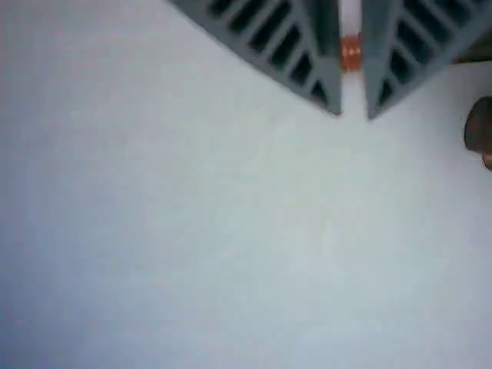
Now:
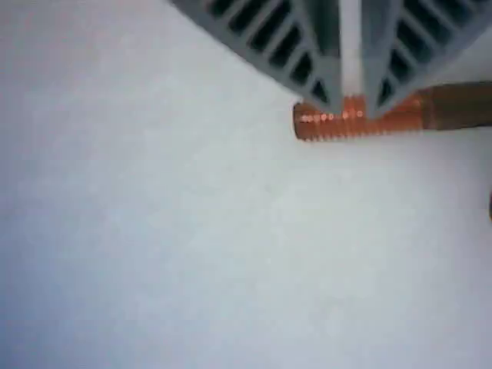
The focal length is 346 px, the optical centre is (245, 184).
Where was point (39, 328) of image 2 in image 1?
[59, 355]
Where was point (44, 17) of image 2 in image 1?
[71, 70]
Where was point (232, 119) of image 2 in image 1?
[238, 162]
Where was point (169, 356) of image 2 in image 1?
out of view
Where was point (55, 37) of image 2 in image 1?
[80, 88]
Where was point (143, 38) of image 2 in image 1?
[159, 91]
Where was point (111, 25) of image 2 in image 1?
[130, 79]
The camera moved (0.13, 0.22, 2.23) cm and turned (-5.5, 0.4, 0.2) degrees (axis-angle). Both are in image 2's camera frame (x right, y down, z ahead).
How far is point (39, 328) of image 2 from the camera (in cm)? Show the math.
Match in image 1: (59, 355)
Lens distortion: small
Corrected for the turn = (59, 355) rotated by (5.5, -0.4, -0.2) degrees = (64, 317)
Disparity in x = 64 - 39 = 25 px
Pixels from centre = 64 - 245 = -181 px
Depth = (focal length · move right - pixels from centre · move ahead) / disparity = (346 · 0.13 - (-181) · 2.23) / 25 = (44.98 - (-403.63)) / 25 = 448.61 / 25 = 17.9 cm
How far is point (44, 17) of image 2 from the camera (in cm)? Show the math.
Match in image 1: (71, 70)
Lens distortion: small
Corrected for the turn = (71, 70) rotated by (5.5, -0.4, -0.2) degrees = (61, 32)
Disparity in x = 61 - 44 = 17 px
Pixels from centre = 61 - 245 = -184 px
Depth = (focal length · move right - pixels from centre · move ahead) / disparity = (346 · 0.13 - (-184) · 2.23) / 17 = (44.98 - (-410.32)) / 17 = 455.3 / 17 = 26.8 cm
